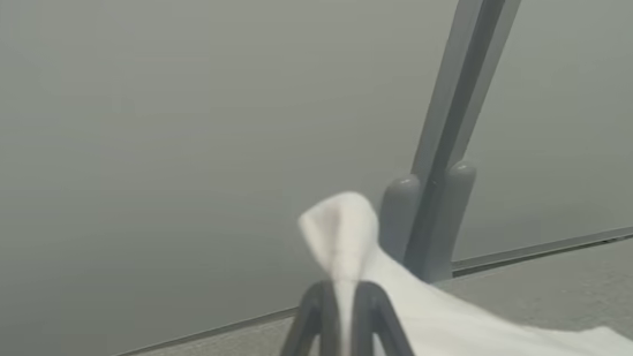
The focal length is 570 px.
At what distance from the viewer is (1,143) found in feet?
1.29

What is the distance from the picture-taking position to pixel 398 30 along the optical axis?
47.1 centimetres

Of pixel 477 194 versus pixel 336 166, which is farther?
pixel 477 194

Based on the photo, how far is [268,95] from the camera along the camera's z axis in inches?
17.85

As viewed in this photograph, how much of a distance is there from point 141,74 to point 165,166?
0.253 ft

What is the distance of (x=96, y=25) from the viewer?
37.6 centimetres

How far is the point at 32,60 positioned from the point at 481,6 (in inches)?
13.81

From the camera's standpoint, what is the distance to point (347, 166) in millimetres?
532

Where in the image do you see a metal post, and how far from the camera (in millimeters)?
(472,25), 505 millimeters

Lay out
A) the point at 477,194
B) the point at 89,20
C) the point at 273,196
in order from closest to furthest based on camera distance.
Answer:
the point at 89,20
the point at 273,196
the point at 477,194

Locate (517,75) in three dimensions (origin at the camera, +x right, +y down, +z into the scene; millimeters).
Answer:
(200, -102, 563)

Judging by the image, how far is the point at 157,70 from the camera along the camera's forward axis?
1.341 feet

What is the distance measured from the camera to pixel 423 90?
0.52 meters

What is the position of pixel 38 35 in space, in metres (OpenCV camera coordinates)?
(-0.169, -0.086, 0.366)

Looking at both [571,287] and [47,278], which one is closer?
[571,287]

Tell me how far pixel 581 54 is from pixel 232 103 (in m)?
0.37

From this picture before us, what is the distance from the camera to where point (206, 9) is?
399 mm

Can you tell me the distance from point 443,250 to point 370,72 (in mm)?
264
